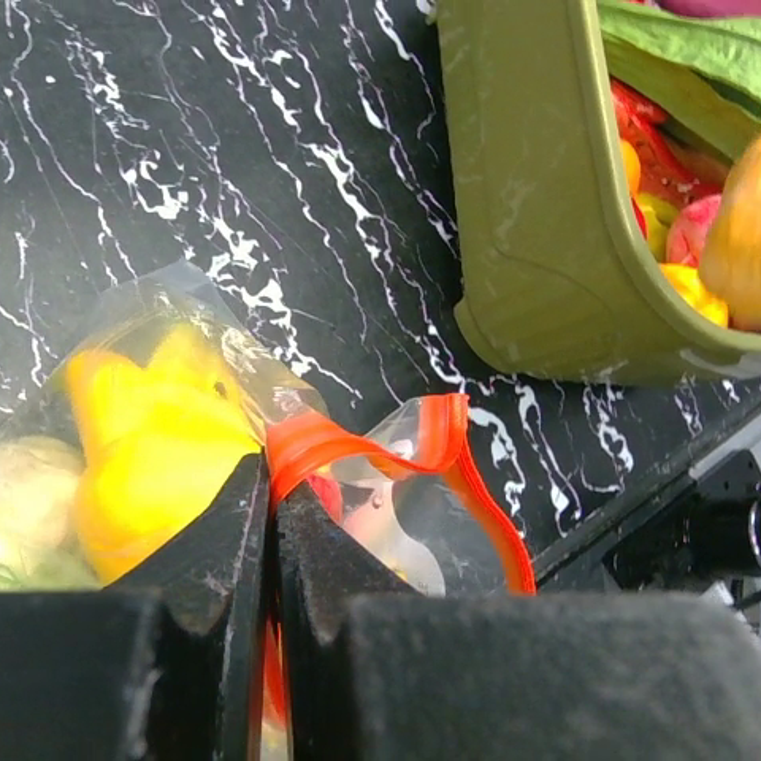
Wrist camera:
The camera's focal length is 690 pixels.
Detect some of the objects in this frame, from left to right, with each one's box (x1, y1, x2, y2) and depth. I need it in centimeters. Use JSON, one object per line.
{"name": "red chili pepper", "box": [610, 78, 669, 130], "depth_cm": 48.4}
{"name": "red chili pepper", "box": [625, 122, 721, 208], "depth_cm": 50.4}
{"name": "pink round fruit", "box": [666, 195, 721, 266], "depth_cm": 45.9}

